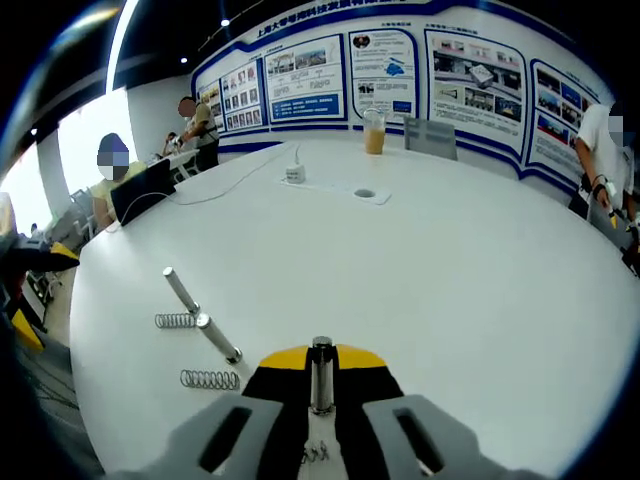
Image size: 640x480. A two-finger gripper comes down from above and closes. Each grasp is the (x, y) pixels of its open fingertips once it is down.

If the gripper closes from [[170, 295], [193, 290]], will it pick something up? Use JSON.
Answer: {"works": true}

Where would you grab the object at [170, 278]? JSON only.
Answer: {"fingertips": [[177, 305], [185, 282]]}

